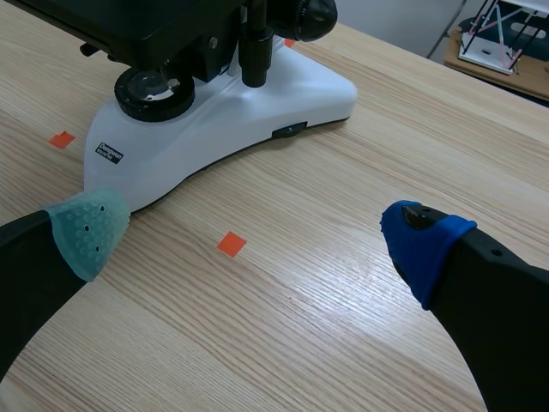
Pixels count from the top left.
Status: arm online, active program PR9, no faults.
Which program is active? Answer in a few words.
PR9
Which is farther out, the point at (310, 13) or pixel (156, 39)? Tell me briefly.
The point at (310, 13) is further.
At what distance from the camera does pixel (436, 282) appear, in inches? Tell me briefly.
About 3.6 in.
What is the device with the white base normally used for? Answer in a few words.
Viewing tiny things magnified
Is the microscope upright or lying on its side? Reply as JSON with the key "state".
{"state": "upright"}
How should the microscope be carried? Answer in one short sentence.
Hold it firmly with two hands, supporting it under the base.
